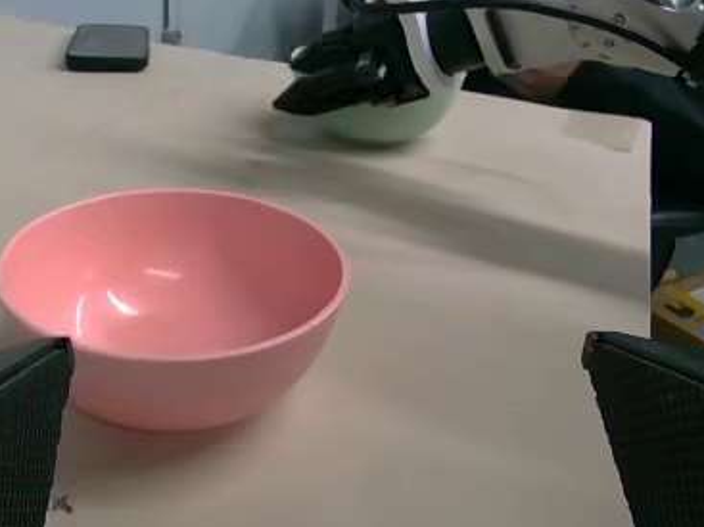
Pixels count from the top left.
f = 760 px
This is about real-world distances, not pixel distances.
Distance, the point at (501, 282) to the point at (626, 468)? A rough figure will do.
13 in
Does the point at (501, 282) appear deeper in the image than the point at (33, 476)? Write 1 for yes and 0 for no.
1
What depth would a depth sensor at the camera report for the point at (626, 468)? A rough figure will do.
4 in
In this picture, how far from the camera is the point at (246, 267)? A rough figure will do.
13 in
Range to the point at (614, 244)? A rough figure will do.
19 in
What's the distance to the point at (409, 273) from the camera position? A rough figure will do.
16 in
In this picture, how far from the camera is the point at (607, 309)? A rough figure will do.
16 in
